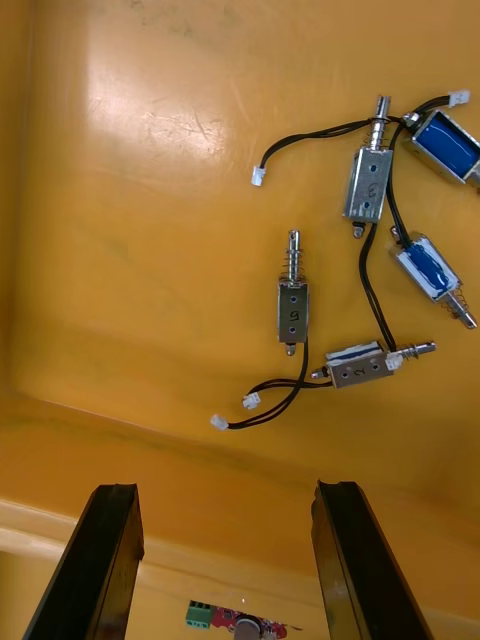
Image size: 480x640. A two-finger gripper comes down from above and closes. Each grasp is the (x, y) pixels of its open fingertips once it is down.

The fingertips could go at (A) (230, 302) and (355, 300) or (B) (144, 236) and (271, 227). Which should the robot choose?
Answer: A

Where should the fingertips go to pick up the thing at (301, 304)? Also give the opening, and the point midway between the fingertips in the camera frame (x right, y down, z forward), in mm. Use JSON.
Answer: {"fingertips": [[256, 283], [329, 284]], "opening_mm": 35, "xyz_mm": [30, -13, 192]}

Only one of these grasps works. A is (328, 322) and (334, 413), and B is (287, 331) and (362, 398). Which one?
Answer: A

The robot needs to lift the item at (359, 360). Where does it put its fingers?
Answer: [[330, 327], [346, 405]]

